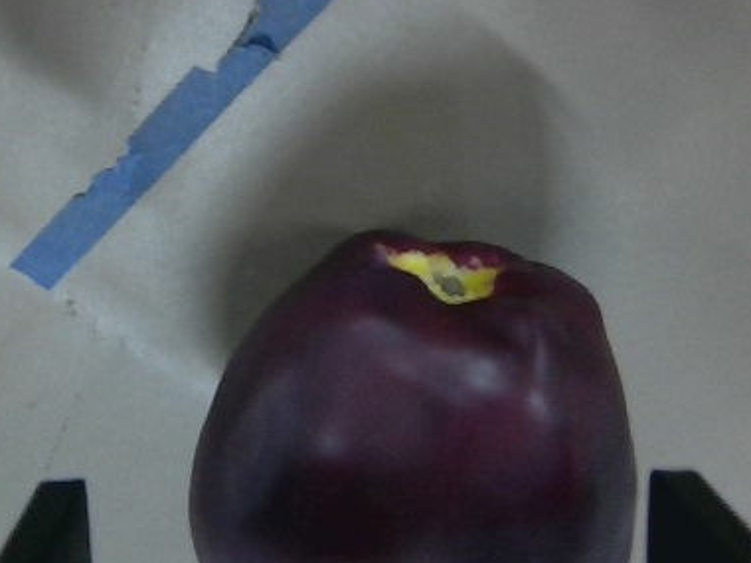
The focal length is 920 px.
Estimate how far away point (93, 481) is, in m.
0.219
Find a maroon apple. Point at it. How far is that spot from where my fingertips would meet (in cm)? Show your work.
Where the fingertips would meet: pixel (362, 494), depth ≈ 16.0 cm
Maroon apple: pixel (416, 471), depth ≈ 14.1 cm
Ahead = object depth - fingertip depth = 14.1 - 16.0 = -1.9 cm
Right of the fingertips ≈ 0.7 cm
Down from the fingertips ≈ -1.1 cm
Total distance = sqrt(ahead^2 + right^2 + down^2) = sqrt((-1.9)^2 + 0.7^2 + (-1.1)^2) = 2.3 cm
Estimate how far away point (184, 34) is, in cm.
16.2
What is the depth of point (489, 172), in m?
0.181
